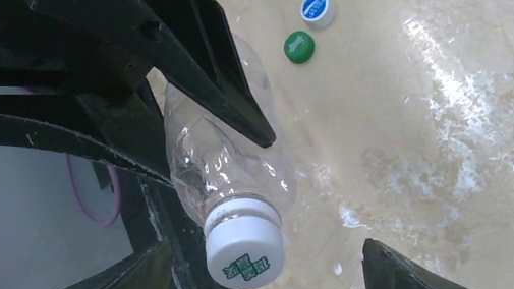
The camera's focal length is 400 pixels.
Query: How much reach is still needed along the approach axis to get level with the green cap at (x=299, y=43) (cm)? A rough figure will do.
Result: 29 cm
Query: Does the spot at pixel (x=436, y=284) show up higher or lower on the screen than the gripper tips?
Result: lower
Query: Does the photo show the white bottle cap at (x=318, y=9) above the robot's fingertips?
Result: yes
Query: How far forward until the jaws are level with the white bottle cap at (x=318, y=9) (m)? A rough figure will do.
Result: 0.30 m
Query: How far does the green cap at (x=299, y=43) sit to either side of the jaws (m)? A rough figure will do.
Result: right: 0.03 m
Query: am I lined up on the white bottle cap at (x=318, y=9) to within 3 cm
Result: no
